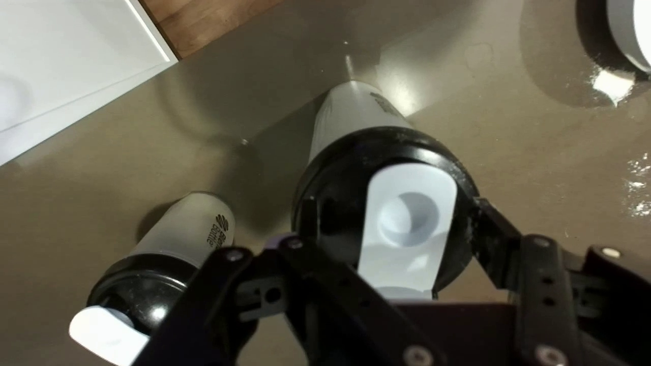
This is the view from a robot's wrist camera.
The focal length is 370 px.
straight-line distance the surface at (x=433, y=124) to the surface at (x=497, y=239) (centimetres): 24.4
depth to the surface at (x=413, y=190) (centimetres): 14.7
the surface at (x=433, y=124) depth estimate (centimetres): 36.4
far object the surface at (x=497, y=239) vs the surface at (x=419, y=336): surface at (x=497, y=239)
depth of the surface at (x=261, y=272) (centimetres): 11.5
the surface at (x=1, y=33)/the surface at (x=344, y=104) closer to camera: surface at (x=344, y=104)
